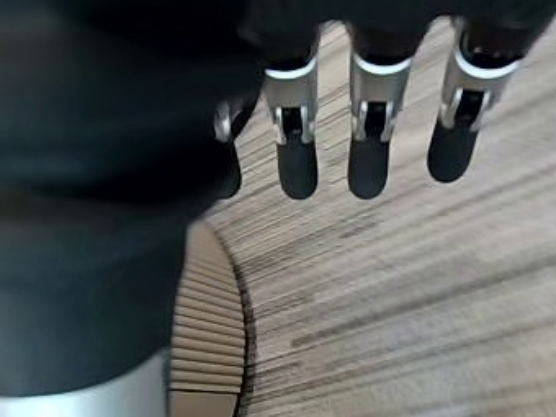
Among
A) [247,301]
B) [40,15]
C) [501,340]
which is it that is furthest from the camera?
[247,301]

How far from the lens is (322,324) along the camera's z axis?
0.72 meters

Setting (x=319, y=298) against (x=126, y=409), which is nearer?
(x=126, y=409)

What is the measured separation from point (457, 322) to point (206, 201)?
2.081 feet

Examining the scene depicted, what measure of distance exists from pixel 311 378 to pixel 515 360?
10.44 inches

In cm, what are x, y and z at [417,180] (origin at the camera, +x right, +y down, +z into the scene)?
(19.5, -3.6, 73.4)

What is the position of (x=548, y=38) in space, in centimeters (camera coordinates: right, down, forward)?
(34.7, -21.3, 71.4)

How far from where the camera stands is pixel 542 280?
0.60 meters

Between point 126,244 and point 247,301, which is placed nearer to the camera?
point 126,244

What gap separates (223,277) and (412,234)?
28.7 cm

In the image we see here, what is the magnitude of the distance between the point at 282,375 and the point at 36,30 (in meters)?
0.73

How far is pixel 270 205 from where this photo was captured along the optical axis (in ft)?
2.81

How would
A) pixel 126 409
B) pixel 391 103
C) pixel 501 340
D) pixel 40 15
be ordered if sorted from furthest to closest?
pixel 501 340
pixel 391 103
pixel 126 409
pixel 40 15

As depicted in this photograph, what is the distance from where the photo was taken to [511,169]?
2.209ft

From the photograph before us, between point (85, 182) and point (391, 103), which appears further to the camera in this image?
point (391, 103)

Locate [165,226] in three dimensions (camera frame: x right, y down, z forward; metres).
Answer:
(-0.012, 0.002, 0.054)

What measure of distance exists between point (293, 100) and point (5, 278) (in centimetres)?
10.0

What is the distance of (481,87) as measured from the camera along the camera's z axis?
0.14 meters

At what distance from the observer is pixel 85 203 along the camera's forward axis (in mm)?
48

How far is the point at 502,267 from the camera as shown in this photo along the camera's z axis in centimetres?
63.1

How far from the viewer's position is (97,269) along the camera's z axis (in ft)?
0.17

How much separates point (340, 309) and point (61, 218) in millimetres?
696

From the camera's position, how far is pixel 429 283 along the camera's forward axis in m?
0.67
